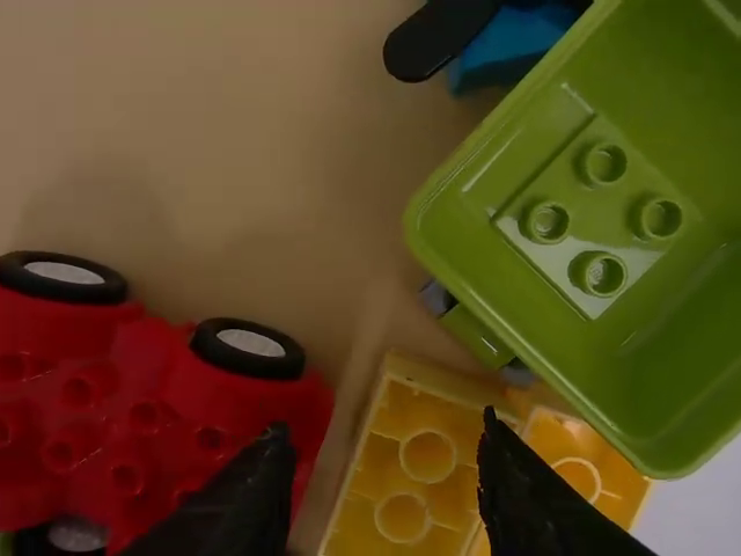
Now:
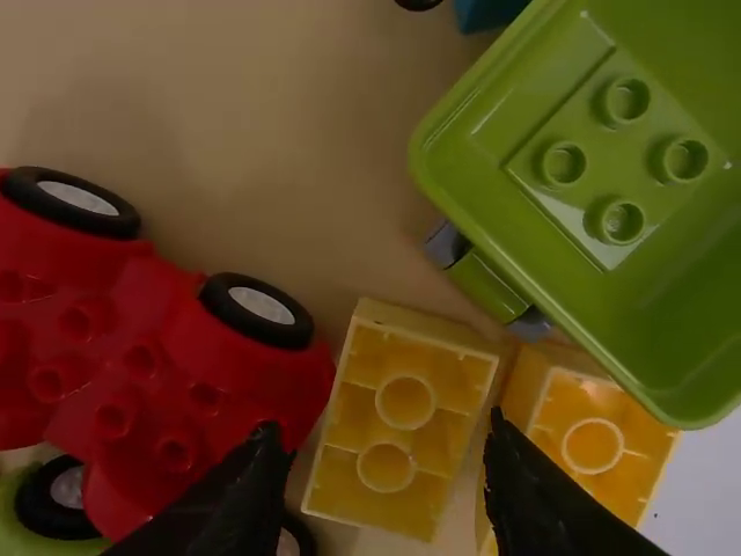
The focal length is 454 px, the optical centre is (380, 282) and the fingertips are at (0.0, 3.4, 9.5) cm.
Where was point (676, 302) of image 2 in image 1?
[655, 352]
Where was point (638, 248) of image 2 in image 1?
[619, 299]
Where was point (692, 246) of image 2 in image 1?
[670, 297]
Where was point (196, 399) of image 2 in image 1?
[201, 445]
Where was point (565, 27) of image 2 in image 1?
[549, 97]
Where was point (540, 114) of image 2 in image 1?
[526, 173]
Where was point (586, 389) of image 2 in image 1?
[566, 429]
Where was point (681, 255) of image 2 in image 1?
[659, 306]
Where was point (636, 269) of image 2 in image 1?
[617, 319]
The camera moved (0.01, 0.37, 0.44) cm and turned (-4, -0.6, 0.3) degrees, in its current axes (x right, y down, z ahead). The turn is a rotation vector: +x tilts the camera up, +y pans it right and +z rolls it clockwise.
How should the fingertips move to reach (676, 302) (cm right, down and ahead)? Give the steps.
Match in image 1: (655, 352)
Lens distortion: small
Without the rotation = (655, 352) rotated by (4, 0.6, -0.3) degrees = (660, 319)
Shift in y = 319 − 302 = 17 px
Pixels from centre = 319 − 282 = 37 px
Depth = (focal length × move down − pixels from centre × move ahead) / shift = (454 × 0.37 − 37 × 0.44) / 17 = (167.98 − 16.28) / 17 = 151.7 / 17 = 8.9 cm
Right of the camera = (x − centre x) × depth / focal length = (676 − 380) × 8.9 / 454 = 5.8 cm
Down from the camera = (y − centre y) × depth / focal length = (302 − 282) × 8.9 / 454 = 0.4 cm
Offset = (right, down, depth) − fingertips = (5.8, 0.4, 8.9) − (0.0, 3.4, 9.5) = (5.8, -3.0, -0.6) cm
Between the fingers? no
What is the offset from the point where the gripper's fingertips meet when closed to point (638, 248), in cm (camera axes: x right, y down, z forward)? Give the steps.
Match in image 1: (619, 299)
Lens distortion: small
Without the rotation = (619, 299) rotated by (4, 0.6, -0.3) degrees = (625, 266)
Shift in y = 266 − 248 = 18 px
Pixels from centre = 266 − 282 = -16 px
Depth = (focal length × move down − pixels from centre × move ahead) / shift = (454 × 0.37 − (-16) × 0.44) / 18 = (167.98 − (-7.04)) / 18 = 175.02 / 18 = 9.7 cm
Right of the camera = (x − centre x) × depth / focal length = (638 − 380) × 9.7 / 454 = 5.5 cm
Down from the camera = (y − centre y) × depth / focal length = (248 − 282) × 9.7 / 454 = -0.7 cm
Offset = (right, down, depth) − fingertips = (5.5, -0.7, 9.7) − (0.0, 3.4, 9.5) = (5.5, -4.1, 0.2) cm
Between the fingers? no
